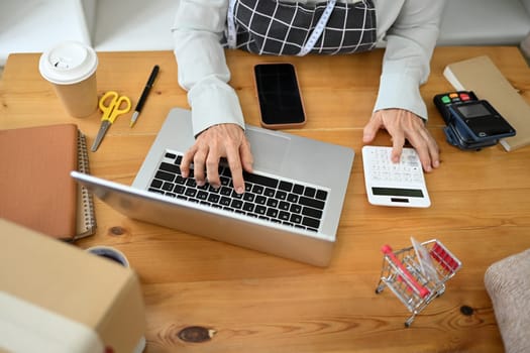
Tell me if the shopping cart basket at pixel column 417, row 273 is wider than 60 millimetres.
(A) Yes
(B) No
A
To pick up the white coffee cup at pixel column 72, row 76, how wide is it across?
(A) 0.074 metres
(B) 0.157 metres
A
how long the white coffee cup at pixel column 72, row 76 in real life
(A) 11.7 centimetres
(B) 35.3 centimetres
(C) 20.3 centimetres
A
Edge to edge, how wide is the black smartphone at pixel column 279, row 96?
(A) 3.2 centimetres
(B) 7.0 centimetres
B
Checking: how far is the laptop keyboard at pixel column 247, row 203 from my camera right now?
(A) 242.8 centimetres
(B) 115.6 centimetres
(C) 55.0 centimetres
B
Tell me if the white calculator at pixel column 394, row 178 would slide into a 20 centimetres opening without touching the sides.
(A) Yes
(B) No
A
